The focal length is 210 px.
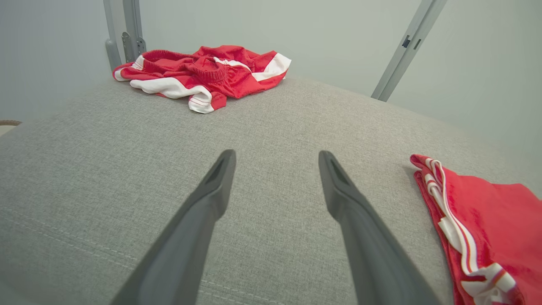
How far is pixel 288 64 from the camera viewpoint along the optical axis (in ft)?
1.373

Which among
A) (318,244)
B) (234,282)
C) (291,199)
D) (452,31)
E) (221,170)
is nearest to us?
(221,170)

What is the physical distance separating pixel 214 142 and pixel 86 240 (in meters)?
0.150

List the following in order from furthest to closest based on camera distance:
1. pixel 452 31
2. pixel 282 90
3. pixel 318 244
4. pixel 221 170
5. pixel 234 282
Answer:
1. pixel 452 31
2. pixel 282 90
3. pixel 318 244
4. pixel 234 282
5. pixel 221 170

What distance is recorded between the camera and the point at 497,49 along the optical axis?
0.650 metres

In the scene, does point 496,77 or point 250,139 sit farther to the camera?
point 496,77

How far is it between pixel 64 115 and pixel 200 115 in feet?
0.539

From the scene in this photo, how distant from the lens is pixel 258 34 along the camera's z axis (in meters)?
0.757

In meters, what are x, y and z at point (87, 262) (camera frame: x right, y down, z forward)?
(-0.151, 0.098, 0.163)

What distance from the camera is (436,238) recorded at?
217 millimetres

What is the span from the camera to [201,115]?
0.942 feet

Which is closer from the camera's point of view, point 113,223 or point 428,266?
point 113,223

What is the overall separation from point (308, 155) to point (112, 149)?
0.740 ft

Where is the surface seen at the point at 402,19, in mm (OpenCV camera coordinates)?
(430, -410, 653)

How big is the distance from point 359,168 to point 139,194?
0.254m

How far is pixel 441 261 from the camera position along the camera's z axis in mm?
202

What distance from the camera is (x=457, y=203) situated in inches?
8.95

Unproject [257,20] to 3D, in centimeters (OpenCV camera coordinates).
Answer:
(-4.6, -44.5, 73.0)

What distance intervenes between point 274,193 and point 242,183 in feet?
0.116

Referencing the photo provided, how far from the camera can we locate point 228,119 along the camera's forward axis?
0.291m

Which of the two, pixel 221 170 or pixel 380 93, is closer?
pixel 221 170

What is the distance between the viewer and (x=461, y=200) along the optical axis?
232 mm

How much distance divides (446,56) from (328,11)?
0.442m
